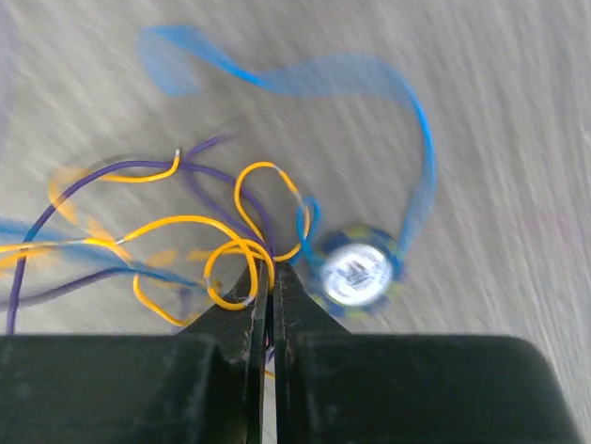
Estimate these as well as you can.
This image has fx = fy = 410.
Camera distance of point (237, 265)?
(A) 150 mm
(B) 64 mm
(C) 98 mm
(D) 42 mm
A
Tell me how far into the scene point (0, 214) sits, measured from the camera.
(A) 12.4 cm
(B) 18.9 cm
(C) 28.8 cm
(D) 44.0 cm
A
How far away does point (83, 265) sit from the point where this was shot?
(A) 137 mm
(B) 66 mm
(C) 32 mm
A
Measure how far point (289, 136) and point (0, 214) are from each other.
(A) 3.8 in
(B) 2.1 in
A
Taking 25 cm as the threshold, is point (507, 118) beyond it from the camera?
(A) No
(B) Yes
A
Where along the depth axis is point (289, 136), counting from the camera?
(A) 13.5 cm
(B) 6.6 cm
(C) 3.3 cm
A
